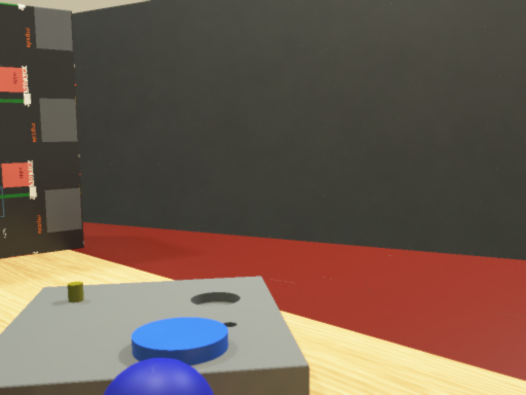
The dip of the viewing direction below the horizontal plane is 6 deg.
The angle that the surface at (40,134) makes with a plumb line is 0 deg.
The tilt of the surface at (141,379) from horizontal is 25 deg.
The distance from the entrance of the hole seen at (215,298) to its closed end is 0.007 m.
